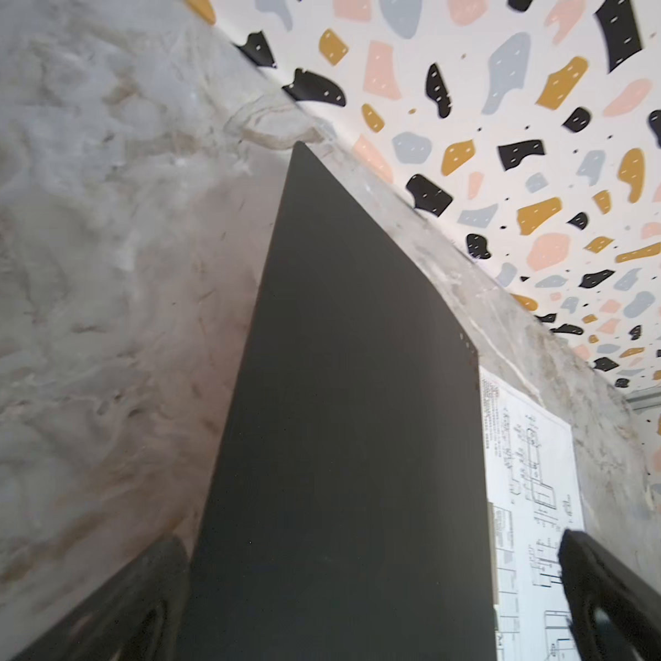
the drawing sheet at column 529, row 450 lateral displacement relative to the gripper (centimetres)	right by 17.0
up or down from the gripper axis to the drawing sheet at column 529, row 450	down
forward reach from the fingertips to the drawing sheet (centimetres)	24.7
